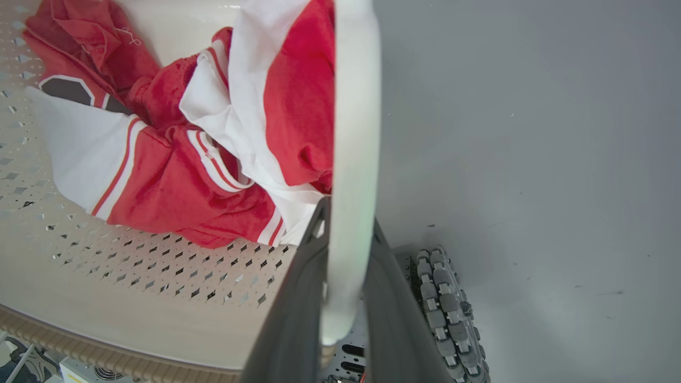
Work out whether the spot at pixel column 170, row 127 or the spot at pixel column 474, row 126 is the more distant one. the spot at pixel column 474, row 126
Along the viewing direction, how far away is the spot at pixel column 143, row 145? 18.3cm
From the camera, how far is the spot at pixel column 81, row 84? 19.6cm
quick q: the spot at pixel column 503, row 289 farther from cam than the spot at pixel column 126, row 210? yes
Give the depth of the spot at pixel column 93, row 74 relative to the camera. 20.1cm
